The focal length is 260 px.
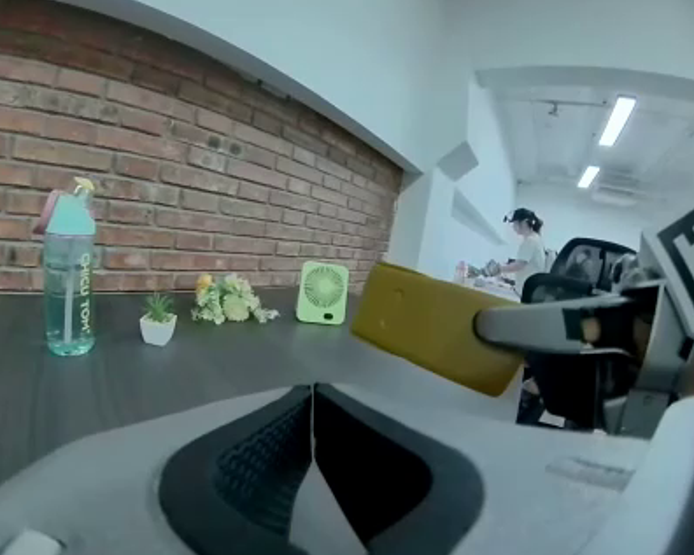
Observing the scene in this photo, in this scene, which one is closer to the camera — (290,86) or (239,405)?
(239,405)

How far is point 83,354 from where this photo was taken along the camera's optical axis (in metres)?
0.298

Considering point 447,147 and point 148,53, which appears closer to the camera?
point 148,53

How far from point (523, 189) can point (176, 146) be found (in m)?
6.284

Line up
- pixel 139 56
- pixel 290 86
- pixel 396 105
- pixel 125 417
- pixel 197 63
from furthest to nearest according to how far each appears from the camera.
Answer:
pixel 396 105
pixel 290 86
pixel 197 63
pixel 139 56
pixel 125 417

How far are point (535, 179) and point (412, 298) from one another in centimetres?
643.3

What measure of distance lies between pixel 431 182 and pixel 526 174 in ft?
17.423

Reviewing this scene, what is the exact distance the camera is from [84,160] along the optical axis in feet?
1.306

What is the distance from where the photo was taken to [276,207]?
0.881 metres

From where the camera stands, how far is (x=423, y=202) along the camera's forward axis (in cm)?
146.8

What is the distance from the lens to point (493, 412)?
0.433 m

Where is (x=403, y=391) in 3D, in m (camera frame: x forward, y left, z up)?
(0.467, -0.105, -0.208)

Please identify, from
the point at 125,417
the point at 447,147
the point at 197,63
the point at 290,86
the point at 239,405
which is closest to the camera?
the point at 239,405

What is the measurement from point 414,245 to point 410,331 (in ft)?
4.409

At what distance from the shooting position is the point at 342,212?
1178 mm

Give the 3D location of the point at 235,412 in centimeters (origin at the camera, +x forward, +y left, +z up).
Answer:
(8.4, 3.8, -4.8)

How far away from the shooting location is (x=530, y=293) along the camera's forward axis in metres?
0.859

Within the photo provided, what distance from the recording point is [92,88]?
0.350 metres

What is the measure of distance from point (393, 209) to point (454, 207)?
1.141 meters

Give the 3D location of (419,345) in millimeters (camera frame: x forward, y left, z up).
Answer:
(226, -63, -59)

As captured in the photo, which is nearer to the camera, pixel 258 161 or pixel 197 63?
pixel 197 63

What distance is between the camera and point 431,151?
55.09 inches

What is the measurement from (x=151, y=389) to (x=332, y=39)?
3.506ft
